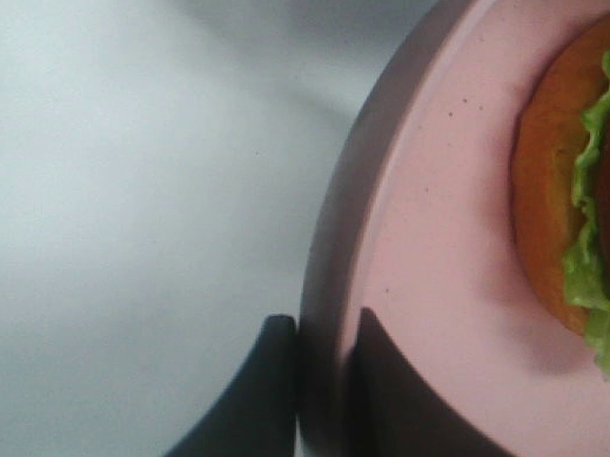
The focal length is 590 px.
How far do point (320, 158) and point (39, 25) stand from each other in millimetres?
152

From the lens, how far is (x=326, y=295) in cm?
9.8

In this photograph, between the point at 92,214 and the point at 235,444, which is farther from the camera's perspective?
the point at 92,214

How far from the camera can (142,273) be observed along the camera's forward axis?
269 millimetres

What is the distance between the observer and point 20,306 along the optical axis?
0.24m

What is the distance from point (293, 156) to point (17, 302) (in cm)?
14.6

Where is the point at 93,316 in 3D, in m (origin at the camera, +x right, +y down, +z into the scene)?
(-0.091, 0.038, 0.258)

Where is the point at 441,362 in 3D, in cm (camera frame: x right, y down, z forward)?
(3.1, 3.1, 13.8)

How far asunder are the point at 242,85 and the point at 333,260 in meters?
0.20

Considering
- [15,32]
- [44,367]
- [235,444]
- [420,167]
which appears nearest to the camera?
[235,444]

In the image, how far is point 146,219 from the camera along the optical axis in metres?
0.26

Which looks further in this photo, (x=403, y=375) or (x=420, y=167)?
(x=420, y=167)

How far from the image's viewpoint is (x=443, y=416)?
8.0 centimetres

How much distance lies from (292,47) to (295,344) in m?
0.22

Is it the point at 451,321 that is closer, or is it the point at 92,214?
the point at 451,321

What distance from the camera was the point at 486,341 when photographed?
0.470 feet

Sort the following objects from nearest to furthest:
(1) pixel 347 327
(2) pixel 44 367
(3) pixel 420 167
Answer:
1. (1) pixel 347 327
2. (3) pixel 420 167
3. (2) pixel 44 367

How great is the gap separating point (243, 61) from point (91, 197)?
96mm

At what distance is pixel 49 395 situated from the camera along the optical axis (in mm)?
253

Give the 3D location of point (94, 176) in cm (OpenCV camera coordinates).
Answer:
(-8.8, -2.2, 24.6)

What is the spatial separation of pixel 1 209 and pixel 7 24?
69 mm

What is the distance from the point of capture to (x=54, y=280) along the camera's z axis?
0.802ft

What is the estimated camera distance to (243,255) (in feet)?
0.99
